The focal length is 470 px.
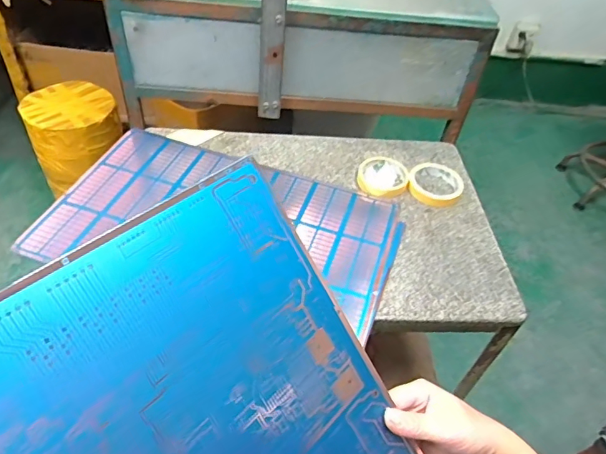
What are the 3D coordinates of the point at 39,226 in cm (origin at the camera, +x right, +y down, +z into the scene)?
(-38.6, 0.0, 69.7)

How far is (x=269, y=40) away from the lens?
752mm

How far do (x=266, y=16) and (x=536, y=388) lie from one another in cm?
106.0

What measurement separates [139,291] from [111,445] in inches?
3.48

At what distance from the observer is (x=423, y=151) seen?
917 mm

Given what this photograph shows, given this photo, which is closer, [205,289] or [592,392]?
[205,289]

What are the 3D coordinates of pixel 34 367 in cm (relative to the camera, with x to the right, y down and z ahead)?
(-14.4, 7.5, 25.5)

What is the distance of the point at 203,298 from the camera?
317 millimetres

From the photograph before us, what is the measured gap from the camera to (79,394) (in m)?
0.27

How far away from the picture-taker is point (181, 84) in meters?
0.84

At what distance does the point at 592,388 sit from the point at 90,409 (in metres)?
1.31

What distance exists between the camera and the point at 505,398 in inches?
45.67

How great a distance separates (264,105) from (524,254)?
1.07 metres

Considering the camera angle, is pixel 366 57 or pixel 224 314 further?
pixel 366 57

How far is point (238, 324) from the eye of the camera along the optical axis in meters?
0.33

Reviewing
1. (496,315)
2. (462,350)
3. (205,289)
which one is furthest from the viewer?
(462,350)

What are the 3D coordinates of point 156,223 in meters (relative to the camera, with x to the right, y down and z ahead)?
(-0.094, -0.002, 0.307)

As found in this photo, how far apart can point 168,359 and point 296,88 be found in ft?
2.19

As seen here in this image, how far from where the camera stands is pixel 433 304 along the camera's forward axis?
674mm

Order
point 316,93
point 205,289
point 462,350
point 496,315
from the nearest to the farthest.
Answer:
point 205,289 < point 496,315 < point 316,93 < point 462,350

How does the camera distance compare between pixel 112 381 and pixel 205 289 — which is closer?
pixel 112 381

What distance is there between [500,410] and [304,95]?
34.75 inches

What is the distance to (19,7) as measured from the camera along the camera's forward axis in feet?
4.14
